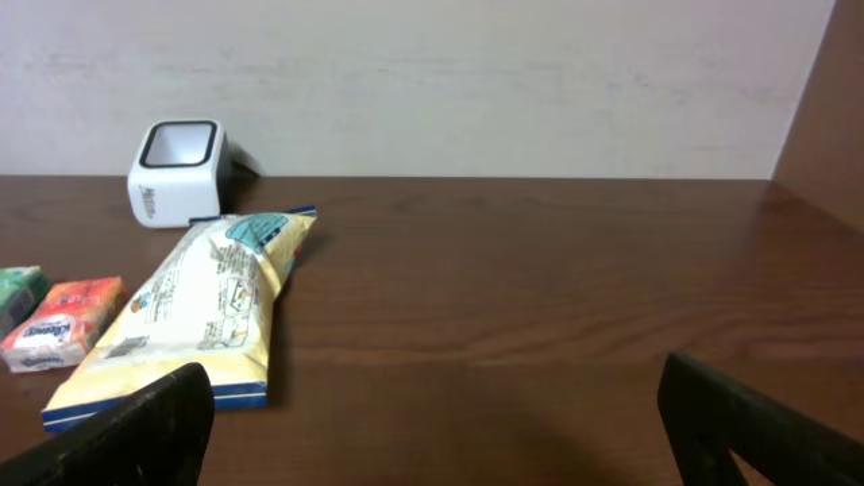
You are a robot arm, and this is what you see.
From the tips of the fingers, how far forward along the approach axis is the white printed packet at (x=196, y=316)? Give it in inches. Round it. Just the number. 7
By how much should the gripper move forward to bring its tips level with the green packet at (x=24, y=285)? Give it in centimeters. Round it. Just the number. 22
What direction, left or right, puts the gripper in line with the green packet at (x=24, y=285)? left
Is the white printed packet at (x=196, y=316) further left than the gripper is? yes
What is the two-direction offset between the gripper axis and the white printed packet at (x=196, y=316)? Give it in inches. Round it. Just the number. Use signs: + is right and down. (-6, 4)
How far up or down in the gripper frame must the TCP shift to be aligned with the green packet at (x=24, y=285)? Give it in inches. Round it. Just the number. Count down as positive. 4
